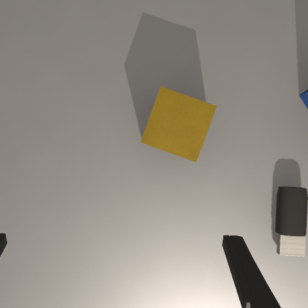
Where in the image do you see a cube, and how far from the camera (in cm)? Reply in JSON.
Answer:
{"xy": [178, 124], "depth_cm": 21.4}

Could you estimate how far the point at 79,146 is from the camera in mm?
251

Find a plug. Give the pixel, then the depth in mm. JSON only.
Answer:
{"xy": [291, 220], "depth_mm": 236}

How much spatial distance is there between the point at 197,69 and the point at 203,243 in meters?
0.12

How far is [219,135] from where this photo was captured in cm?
25.0

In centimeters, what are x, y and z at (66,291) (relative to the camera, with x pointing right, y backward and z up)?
(-6.4, -25.2, -10.1)

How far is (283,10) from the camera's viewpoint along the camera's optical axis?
0.817 ft

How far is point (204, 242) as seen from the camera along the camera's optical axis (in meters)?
0.25

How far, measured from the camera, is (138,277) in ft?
0.83

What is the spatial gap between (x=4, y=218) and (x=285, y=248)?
0.20m

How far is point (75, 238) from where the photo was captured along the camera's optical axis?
25.2cm

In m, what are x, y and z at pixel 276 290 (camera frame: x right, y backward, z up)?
(0.088, -0.252, -0.098)

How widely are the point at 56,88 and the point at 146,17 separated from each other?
0.271 ft

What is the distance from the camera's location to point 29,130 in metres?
0.25

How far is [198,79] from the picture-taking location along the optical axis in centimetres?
25.0

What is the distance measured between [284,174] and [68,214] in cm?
15.8
